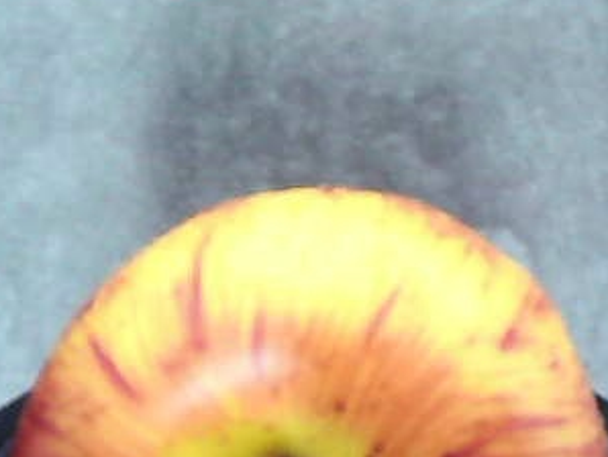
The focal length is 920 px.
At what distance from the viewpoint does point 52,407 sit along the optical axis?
0.098 meters

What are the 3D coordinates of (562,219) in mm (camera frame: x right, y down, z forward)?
(44, -2, 156)

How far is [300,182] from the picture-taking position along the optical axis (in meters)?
0.160

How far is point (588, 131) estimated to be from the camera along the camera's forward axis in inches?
6.12

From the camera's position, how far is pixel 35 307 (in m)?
0.166

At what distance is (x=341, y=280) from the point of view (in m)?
0.094

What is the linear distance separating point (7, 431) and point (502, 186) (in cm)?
8.9

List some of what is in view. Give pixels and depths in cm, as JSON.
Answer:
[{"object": "apple", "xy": [311, 449], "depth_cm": 9.0}]

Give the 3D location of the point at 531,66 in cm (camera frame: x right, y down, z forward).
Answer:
(3.9, -2.8, 15.6)

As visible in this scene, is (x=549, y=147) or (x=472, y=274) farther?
(x=549, y=147)

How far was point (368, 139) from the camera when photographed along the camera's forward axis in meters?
0.159

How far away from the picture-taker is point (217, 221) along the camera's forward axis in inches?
4.03

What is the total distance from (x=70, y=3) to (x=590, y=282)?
0.339 feet

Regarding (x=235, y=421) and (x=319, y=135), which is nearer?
(x=235, y=421)

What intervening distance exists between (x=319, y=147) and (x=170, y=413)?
78 millimetres

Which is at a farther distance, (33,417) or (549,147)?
(549,147)

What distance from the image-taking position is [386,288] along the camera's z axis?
3.67 inches
